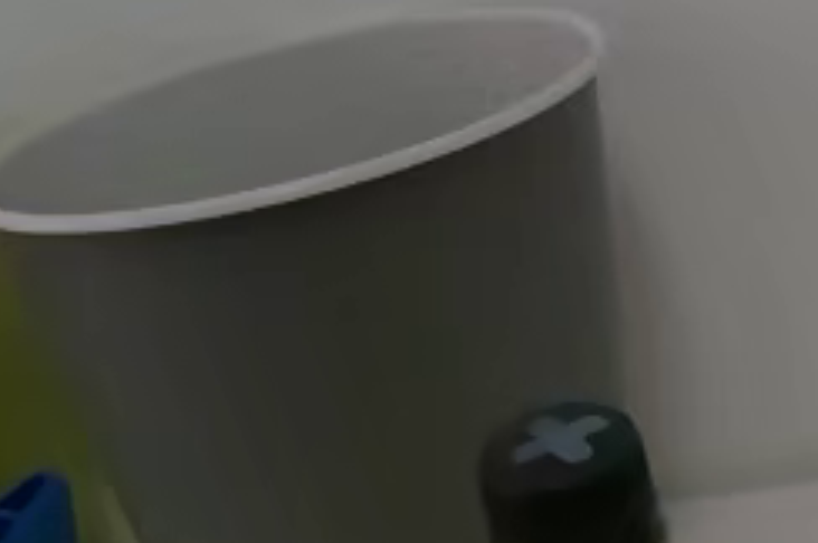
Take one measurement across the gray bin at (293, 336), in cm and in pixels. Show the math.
Actual span ~ 16.6 cm
Edge pixels: (134, 531), (612, 295)
Span in the image = sqrt((612 - 134)**2 + (531 - 295)**2) = 533 px
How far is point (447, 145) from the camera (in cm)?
34.6
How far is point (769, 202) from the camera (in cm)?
52.6
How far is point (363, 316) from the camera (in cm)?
35.2
